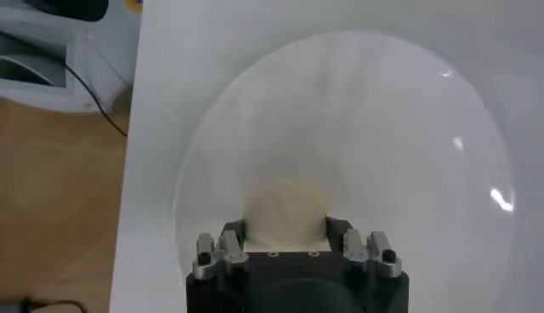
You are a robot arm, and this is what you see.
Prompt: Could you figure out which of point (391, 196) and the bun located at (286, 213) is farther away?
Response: Point (391, 196)

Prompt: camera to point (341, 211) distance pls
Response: 257 millimeters

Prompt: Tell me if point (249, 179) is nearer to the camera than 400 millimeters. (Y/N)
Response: Y

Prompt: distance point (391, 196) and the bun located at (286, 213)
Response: 108 millimeters

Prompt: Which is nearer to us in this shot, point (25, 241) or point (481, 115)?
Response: Point (481, 115)

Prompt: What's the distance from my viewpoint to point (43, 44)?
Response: 701 millimeters

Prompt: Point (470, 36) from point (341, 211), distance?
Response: 216 millimeters

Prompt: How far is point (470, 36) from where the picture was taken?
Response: 274 millimeters

